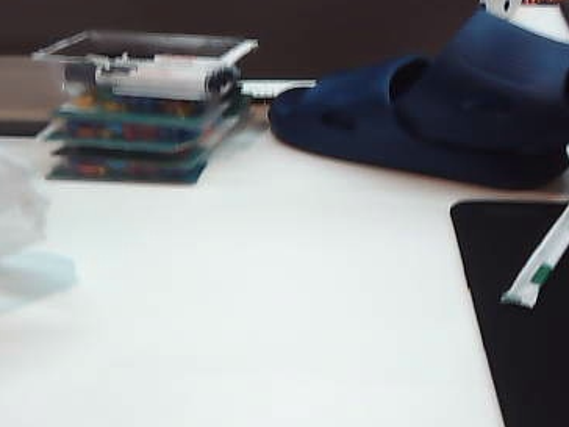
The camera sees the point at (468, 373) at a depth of 359 millimetres.
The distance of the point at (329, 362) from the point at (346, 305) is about 55 millimetres.
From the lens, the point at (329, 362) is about 369 millimetres away.
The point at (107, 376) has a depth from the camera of 363 millimetres.
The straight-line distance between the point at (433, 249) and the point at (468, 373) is 131 millimetres.
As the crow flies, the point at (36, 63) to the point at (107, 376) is 487 millimetres.
